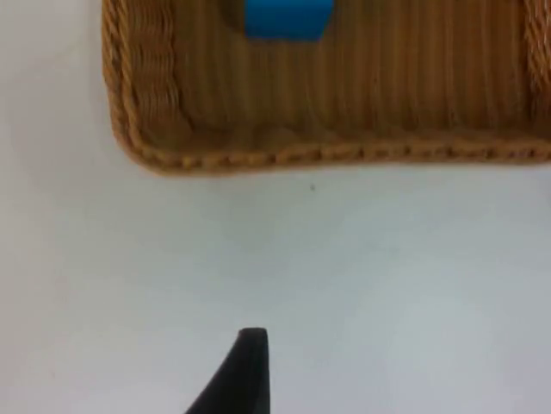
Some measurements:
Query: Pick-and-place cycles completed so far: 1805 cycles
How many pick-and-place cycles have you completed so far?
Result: I've completed 1805 cycles so far.
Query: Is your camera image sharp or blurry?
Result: It's rather blurry, with fine detail looking soft.
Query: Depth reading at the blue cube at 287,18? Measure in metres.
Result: 0.312 m.
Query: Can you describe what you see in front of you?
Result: A brown woven basket holding a blue object sits on a pale surface, with a dark pointed shape poking in at the bottom edge.
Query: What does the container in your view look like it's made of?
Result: It looks like woven wicker or a similar fibre.
